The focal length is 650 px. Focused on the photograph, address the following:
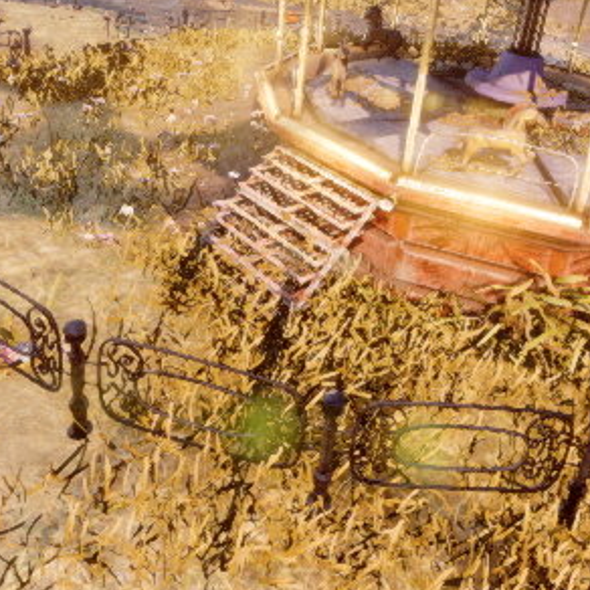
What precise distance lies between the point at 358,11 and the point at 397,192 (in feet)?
67.9

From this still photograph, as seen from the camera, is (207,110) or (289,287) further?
(207,110)

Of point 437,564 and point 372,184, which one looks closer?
point 437,564

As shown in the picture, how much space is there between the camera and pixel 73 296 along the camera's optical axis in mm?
7159

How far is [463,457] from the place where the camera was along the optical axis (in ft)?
20.2

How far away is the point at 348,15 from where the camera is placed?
939 inches

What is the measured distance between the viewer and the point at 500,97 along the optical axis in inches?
345

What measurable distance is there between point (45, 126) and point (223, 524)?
318 inches

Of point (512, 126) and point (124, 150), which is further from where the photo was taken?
point (124, 150)

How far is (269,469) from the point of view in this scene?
5580 mm

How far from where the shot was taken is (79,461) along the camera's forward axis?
523 centimetres

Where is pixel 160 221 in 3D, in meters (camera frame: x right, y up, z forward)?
(-1.76, 1.07, 9.10)

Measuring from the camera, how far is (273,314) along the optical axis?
6870 millimetres

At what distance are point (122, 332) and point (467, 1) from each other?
24187 millimetres

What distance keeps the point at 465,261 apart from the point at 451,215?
0.82 meters

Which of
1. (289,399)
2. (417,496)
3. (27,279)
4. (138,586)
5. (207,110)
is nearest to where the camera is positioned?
(138,586)

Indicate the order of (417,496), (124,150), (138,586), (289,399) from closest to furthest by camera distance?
(138,586) → (417,496) → (289,399) → (124,150)

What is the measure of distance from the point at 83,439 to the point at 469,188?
14.2 ft

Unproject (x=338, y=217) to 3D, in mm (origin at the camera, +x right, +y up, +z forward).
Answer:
(523, 929, 7453)

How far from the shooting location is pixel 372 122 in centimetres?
856

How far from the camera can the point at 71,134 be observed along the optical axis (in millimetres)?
10744

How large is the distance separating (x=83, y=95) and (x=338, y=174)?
20.0ft

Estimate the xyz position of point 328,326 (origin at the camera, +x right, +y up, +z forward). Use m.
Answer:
(0.39, -0.28, 6.96)
